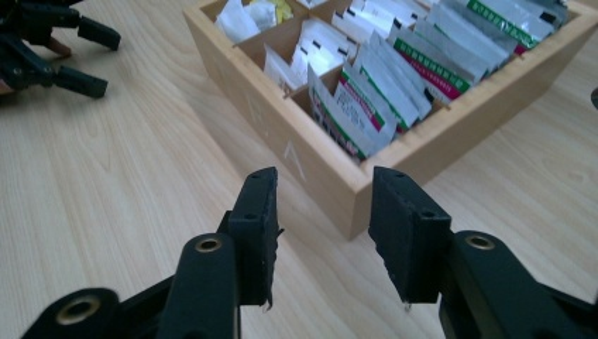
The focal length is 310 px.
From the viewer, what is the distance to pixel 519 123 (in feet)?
0.854

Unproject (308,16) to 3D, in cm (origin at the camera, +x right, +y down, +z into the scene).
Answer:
(0.8, -12.3, 24.6)

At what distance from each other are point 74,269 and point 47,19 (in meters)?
0.264

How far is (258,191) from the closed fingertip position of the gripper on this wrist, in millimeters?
33

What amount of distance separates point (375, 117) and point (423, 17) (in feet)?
0.369

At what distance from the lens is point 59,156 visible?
0.937 feet

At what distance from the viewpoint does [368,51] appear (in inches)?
7.66

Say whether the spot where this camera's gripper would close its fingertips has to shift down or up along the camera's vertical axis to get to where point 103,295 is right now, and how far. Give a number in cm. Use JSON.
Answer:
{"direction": "down", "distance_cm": 1.7}

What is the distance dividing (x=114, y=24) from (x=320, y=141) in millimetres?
379

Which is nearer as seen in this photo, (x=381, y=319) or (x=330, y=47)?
(x=381, y=319)

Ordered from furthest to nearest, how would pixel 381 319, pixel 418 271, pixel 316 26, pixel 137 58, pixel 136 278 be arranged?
pixel 137 58
pixel 316 26
pixel 136 278
pixel 381 319
pixel 418 271

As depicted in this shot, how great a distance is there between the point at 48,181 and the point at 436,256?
323mm

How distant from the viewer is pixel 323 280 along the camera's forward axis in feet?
0.676

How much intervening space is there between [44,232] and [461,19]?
13.78 inches

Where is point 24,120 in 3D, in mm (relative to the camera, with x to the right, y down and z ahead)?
(-284, -50, 316)

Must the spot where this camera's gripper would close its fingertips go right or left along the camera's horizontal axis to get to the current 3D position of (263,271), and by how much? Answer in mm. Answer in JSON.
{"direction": "left", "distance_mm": 17}

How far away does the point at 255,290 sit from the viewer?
7.6 centimetres

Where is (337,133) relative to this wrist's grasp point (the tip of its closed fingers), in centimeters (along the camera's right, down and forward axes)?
(1.4, -2.7, 6.2)

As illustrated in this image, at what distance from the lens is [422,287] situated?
7.7cm

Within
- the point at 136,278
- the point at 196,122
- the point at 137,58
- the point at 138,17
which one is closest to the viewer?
the point at 136,278

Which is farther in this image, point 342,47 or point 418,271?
point 342,47

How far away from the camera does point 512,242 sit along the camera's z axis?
0.684ft

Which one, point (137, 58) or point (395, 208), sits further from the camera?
point (137, 58)

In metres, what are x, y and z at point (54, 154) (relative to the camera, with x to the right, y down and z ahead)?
(-0.230, -0.014, 0.287)

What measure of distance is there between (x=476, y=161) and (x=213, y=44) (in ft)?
0.744

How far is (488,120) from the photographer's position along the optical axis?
22.0 centimetres

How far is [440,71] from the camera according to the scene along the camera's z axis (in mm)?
192
